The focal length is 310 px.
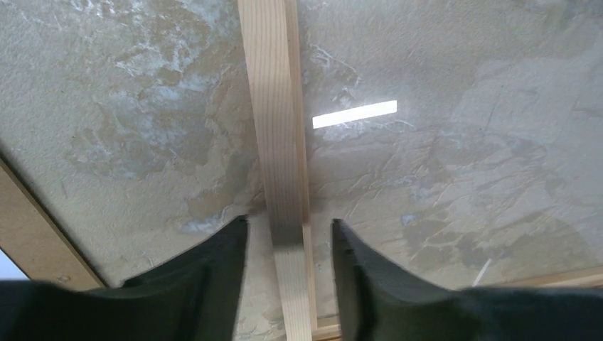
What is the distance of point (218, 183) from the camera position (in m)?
0.144

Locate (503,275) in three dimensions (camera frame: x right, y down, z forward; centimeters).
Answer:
(14.0, 7.3, 21.5)

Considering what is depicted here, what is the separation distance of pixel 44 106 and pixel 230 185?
0.252ft

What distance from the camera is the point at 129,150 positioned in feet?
0.423

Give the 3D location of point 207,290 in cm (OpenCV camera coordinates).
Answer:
(-2.7, 3.2, 8.4)

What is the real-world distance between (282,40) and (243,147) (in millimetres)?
52

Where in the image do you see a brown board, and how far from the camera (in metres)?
[35,230], 0.137 metres

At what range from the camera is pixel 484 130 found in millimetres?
152

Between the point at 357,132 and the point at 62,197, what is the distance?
13.5 cm

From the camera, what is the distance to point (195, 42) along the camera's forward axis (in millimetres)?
113

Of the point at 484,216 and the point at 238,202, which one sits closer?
the point at 238,202

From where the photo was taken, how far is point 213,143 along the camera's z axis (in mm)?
134

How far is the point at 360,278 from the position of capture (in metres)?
0.078

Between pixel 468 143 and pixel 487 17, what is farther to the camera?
pixel 468 143

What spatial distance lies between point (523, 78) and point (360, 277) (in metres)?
0.129

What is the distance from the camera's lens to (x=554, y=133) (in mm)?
160

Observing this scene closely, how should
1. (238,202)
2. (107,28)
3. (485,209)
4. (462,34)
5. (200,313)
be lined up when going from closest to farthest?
(200,313) < (107,28) < (462,34) < (238,202) < (485,209)

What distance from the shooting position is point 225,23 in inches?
4.38
